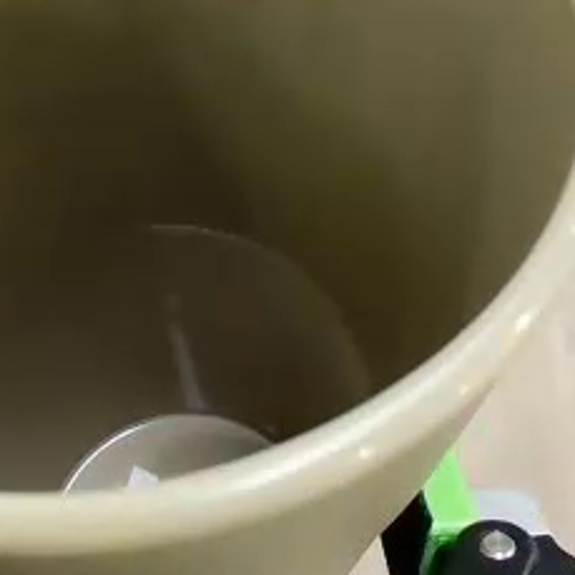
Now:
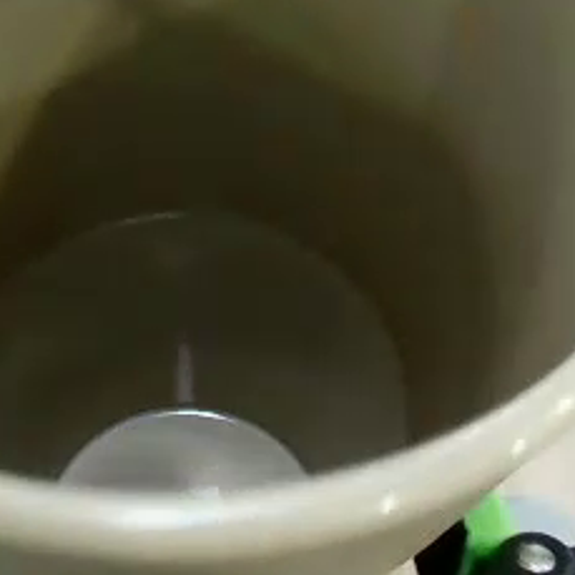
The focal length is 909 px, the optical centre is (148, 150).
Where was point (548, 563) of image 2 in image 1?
on the gripper
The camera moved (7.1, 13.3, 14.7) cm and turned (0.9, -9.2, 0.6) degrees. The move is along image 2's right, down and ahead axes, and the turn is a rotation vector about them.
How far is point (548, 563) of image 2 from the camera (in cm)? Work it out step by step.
Same point in image 1: it moves with the camera, so can't triangulate
Depth by eye: about 9.0 cm
